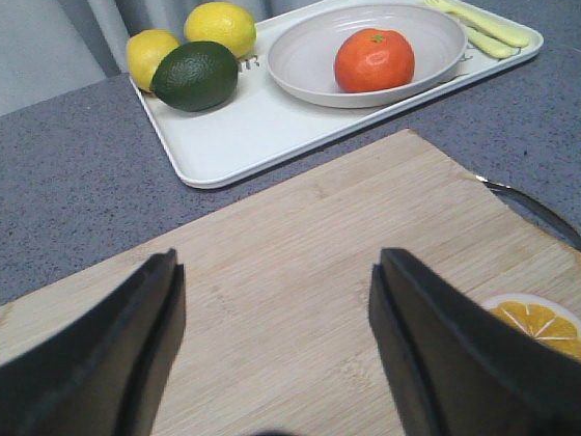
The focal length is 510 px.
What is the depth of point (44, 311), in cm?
32.4
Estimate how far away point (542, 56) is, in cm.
49.0
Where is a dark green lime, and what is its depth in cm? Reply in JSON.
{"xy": [194, 78], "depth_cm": 47.0}
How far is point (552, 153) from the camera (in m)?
0.38
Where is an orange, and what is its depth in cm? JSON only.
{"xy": [374, 61], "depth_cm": 43.2}
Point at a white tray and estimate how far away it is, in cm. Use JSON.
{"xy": [266, 127], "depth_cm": 47.0}
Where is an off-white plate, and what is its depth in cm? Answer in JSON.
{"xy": [300, 57], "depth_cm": 56.8}
